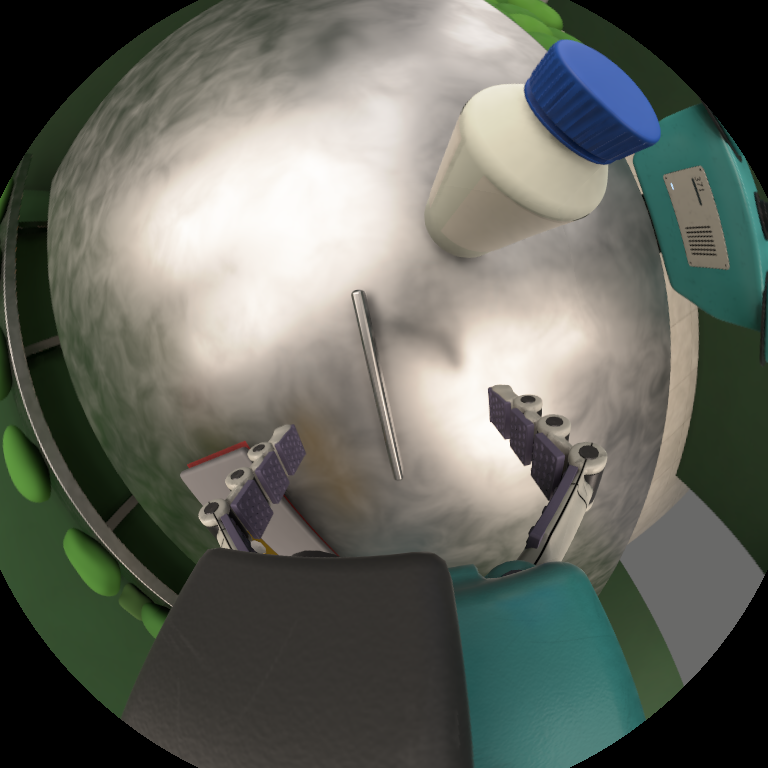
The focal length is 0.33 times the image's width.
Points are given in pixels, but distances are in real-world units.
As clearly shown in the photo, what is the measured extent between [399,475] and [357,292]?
14.1 cm

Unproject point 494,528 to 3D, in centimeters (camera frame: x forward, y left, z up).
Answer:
(24.4, -12.7, -16.6)

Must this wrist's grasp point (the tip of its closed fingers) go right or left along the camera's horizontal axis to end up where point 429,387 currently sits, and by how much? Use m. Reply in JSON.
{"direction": "right", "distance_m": 0.030}

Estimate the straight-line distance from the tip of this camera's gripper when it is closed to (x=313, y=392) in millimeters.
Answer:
78

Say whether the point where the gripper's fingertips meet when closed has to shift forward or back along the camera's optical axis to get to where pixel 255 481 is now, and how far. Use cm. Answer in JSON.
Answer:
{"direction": "back", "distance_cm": 4.2}

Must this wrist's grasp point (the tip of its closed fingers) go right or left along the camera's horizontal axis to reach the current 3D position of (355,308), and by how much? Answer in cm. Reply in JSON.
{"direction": "left", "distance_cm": 2.2}

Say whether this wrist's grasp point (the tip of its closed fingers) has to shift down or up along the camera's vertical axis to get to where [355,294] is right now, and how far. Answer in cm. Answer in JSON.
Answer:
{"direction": "up", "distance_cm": 7.9}

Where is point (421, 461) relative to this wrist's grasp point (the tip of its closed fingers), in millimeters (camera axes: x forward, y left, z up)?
(65, -28, -44)

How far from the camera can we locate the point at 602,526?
258mm

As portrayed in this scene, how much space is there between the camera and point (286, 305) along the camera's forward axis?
0.17 meters

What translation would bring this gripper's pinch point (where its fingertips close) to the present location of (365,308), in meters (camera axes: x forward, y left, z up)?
(0.010, 0.016, 0.071)

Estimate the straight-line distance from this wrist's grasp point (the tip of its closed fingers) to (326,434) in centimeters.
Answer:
8.1

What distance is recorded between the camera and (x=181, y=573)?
808 mm

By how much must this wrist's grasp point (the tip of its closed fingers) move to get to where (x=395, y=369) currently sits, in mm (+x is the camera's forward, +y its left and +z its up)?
(39, -4, 34)

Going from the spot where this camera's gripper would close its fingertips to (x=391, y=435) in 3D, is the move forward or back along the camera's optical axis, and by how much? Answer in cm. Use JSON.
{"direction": "forward", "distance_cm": 3.7}

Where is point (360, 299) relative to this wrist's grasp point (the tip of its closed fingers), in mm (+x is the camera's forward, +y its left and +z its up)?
(7, 19, 76)

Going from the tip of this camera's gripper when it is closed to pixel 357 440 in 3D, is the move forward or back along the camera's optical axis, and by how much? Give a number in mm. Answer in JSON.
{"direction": "forward", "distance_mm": 60}

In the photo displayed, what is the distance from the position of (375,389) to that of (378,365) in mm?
17

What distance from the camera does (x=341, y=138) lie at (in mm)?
128
